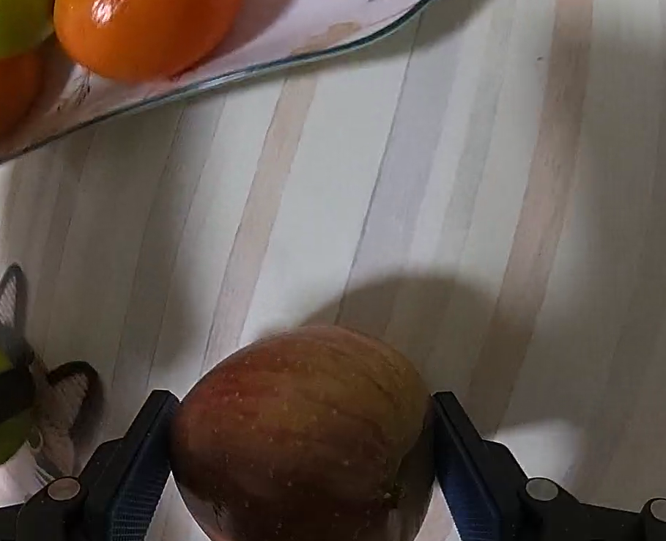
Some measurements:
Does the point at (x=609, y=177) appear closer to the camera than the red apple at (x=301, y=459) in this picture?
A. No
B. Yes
A
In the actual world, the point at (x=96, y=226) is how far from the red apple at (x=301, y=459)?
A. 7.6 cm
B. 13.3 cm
B
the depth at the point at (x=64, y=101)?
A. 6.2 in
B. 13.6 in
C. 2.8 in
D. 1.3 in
A
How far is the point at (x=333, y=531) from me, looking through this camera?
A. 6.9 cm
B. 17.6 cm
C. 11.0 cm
A
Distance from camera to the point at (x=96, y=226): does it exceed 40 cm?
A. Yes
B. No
B
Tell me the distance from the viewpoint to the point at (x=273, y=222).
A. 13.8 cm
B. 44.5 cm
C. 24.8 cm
A
